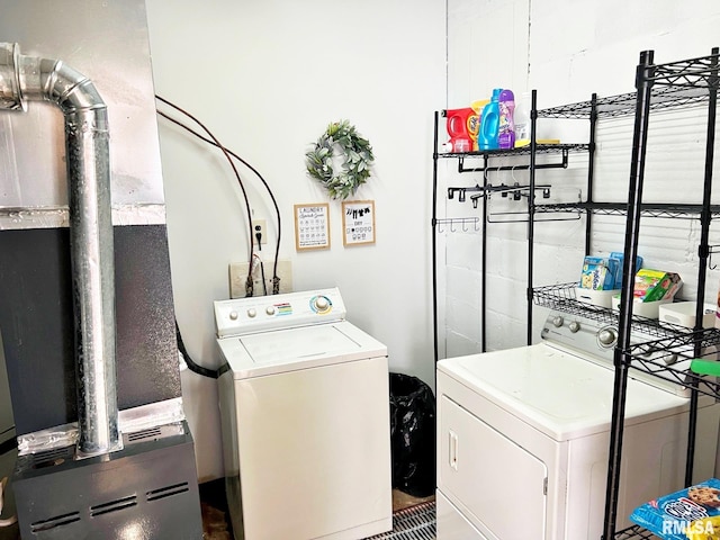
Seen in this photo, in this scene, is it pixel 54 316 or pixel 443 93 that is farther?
pixel 443 93

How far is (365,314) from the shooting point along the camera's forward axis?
9.18 feet

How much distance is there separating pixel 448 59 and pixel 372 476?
204cm

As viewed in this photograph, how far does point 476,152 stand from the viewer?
85.5 inches

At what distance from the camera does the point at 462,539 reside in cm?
173

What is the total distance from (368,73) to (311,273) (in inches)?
40.2

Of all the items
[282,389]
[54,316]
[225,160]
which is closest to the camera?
[54,316]

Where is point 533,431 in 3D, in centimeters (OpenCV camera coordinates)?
(45, 42, 139)

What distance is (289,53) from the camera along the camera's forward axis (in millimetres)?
2484

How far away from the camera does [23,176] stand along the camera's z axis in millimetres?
1350

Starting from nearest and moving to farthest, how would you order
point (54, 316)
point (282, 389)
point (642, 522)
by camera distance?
point (642, 522), point (54, 316), point (282, 389)

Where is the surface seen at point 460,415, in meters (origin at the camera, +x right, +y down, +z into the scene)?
(0.32, 0.46, 1.69)

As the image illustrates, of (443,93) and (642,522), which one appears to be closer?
(642,522)

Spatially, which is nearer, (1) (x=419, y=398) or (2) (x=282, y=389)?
(2) (x=282, y=389)

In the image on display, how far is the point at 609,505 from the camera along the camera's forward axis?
49.0 inches

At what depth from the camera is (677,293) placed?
1676 mm

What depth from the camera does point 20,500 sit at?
4.18 feet

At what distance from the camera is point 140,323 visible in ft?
4.88

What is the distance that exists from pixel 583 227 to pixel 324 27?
1.49 meters

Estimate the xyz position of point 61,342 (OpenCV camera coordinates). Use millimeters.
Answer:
(-780, 190, 1409)

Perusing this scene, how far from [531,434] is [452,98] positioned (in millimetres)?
1889

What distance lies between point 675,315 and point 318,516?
1.46 metres

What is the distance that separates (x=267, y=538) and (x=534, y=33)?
87.9 inches
